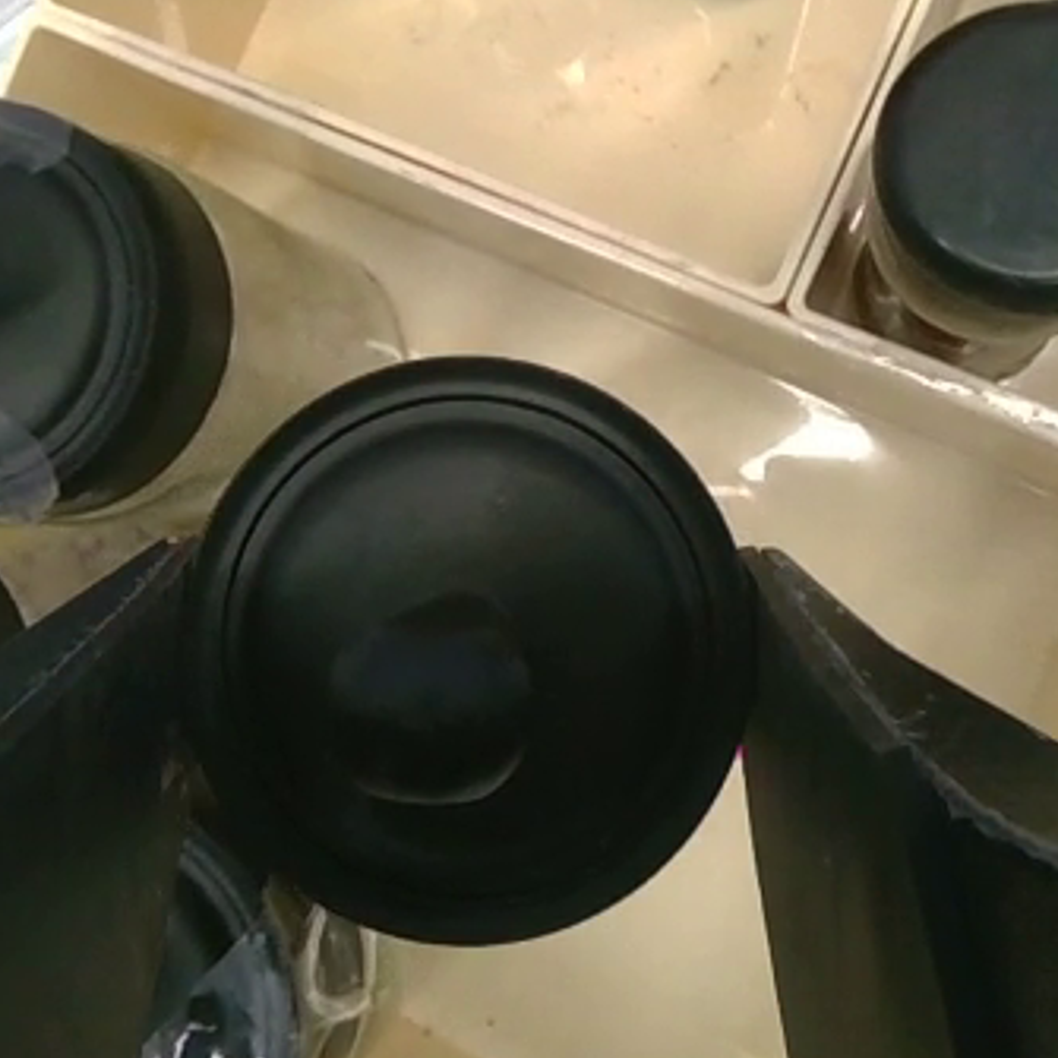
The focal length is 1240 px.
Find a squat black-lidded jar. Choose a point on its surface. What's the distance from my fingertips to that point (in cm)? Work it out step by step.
Where the fingertips would meet: pixel (472, 574), depth ≈ 14.8 cm
Squat black-lidded jar: pixel (459, 551), depth ≈ 12.1 cm
Ahead = object depth − fingertip depth = 12.1 − 14.8 = -2.7 cm
Right of the fingertips ≈ 0.0 cm
Down from the fingertips ≈ -0.7 cm
Straight-line distance = √(ahead² + right² + down²) = √((-2.7)² + 0.0² + (-0.7)²) = 2.8 cm
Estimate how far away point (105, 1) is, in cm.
24.2
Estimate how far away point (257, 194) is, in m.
0.286
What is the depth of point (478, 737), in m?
0.114
